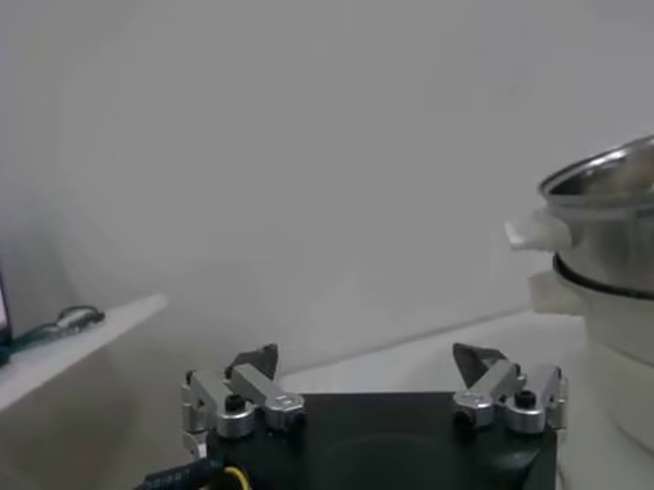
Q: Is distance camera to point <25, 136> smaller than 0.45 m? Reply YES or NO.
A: NO
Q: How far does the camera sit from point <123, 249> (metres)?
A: Roughly 0.771 m.
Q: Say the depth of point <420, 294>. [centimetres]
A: 69.7 cm from the camera.
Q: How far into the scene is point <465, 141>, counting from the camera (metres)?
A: It's about 0.638 m away.
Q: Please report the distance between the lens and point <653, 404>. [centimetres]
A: Maybe 30.0 cm.
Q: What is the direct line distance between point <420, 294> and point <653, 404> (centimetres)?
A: approx 40.7 cm
